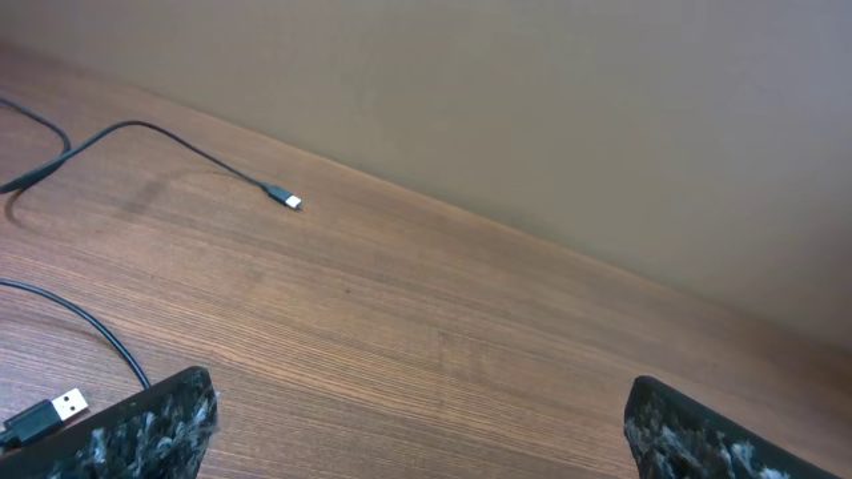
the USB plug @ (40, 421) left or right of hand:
Left
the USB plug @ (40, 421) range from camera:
210 mm
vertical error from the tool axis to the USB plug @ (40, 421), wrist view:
100 mm down
